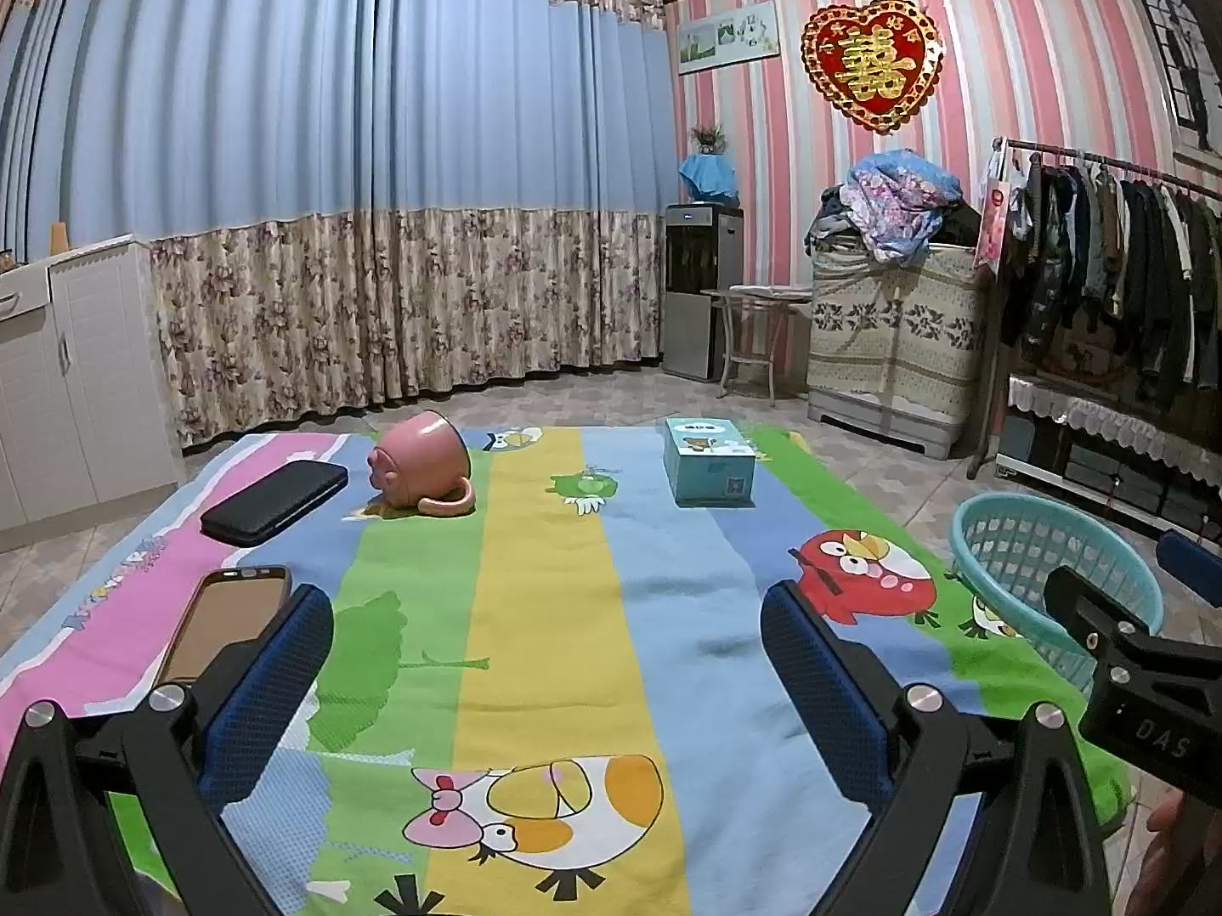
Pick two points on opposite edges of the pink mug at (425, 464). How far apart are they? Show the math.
Actual span ≈ 8.8 cm
Endpoints: (371, 472), (469, 459)
Span in pixels = √((469 - 371)² + (472 - 459)²) = 99 px
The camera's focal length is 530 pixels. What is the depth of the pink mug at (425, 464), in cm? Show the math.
Depth = focal length × actual span / span in pixels = 530 × 8.8 / 99 = 47.1 cm
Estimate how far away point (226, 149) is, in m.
1.70
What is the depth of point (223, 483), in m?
0.48
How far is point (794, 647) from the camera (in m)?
0.09
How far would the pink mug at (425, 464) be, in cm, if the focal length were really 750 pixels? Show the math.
Depth = focal length × actual span / span in pixels = 750 × 8.8 / 99 = 66.7 cm
